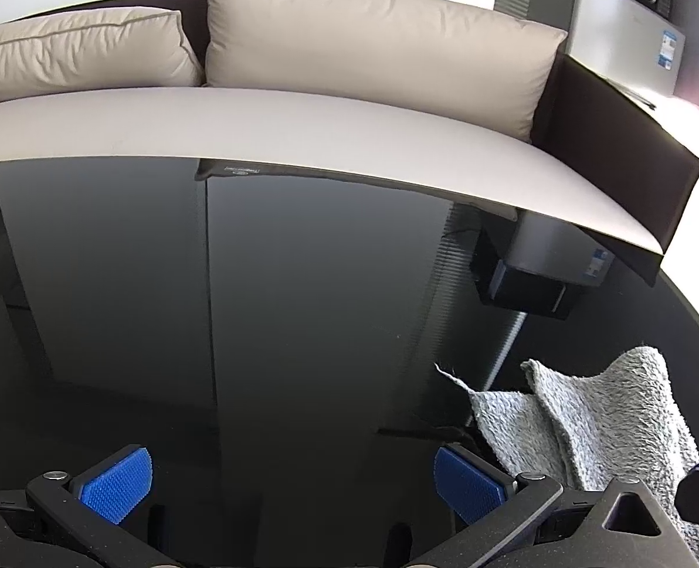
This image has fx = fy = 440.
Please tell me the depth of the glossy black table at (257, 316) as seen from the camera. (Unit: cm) Around 26.0 cm.
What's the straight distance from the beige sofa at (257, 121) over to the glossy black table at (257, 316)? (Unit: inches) Just about 23.2 in.
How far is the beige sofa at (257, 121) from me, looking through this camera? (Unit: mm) The beige sofa at (257, 121) sits about 746 mm away.
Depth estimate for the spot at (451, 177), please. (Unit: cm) The spot at (451, 177) sits about 65.8 cm away.
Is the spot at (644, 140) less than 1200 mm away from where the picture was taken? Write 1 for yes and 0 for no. 1
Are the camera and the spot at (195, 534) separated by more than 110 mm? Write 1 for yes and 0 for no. 1
